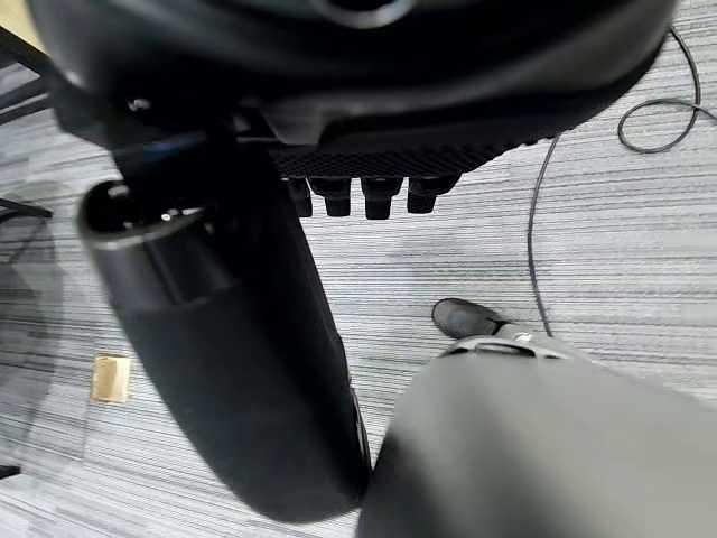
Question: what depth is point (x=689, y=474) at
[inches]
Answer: approx. 3.3 inches

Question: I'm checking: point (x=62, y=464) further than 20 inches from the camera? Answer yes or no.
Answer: yes

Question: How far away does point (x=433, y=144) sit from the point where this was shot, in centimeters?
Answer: approx. 6.4 centimeters

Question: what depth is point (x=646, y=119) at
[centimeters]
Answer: approx. 54.9 centimeters

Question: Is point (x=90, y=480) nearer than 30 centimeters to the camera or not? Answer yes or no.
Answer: no

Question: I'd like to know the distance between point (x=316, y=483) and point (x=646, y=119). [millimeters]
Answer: approx. 743 millimeters

